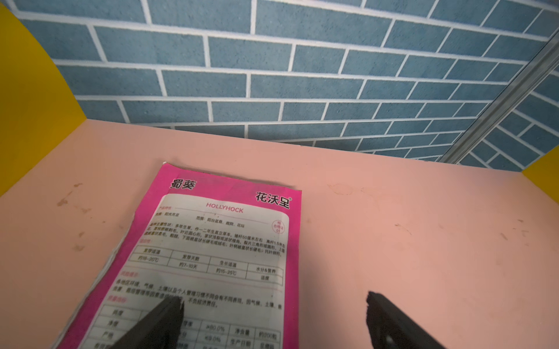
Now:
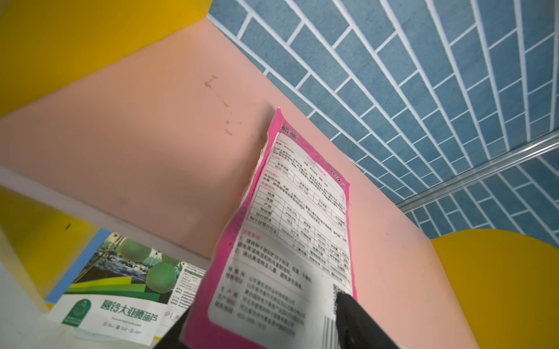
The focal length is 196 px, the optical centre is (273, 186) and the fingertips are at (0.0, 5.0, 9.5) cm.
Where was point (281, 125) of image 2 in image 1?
[172, 181]
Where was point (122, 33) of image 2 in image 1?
out of view
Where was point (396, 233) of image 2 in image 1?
[425, 211]
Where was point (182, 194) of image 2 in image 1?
out of view
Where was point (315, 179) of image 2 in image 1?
[216, 232]
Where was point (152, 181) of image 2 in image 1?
out of view
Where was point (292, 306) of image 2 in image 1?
out of view
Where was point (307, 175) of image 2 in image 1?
[200, 235]
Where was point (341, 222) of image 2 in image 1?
[269, 271]
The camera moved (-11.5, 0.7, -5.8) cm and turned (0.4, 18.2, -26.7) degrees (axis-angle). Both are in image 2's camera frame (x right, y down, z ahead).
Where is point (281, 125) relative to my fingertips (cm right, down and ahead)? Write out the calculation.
In image 1: (172, 181)
Lens distortion: small
Corrected for the turn = (172, 181) rotated by (-0.4, -18.2, 26.7) degrees = (95, 108)
Disparity in x = 95 - 281 = -186 px
Pixels from centre = 95 - 273 = -178 px
Depth = (focal length * move right - pixels from centre * move ahead) / disparity = (196 * (-11.5) - (-178) * (-5.8)) / (-186) = (-2254 - 1032.4) / (-186) = -3286.4 / (-186) = 17.7 cm
Right of the camera ≈ 0.7 cm
Down from the camera ≈ -5.2 cm
From the fingertips = (right, down, depth) - fingertips = (0.7, -5.2, 17.7) - (0.0, 5.0, 9.5) = (0.7, -10.2, 8.2) cm
Between the fingers? no
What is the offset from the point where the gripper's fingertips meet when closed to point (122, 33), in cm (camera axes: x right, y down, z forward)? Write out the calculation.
In image 1: out of view, so can't triangulate
Depth ≈ 9.2 cm
Right of the camera ≈ -7.1 cm
Down from the camera ≈ -6.8 cm
From the fingertips = (right, down, depth) - fingertips = (-7.1, -6.8, 9.2) - (0.0, 5.0, 9.5) = (-7.1, -11.8, -0.3) cm
Between the fingers? no
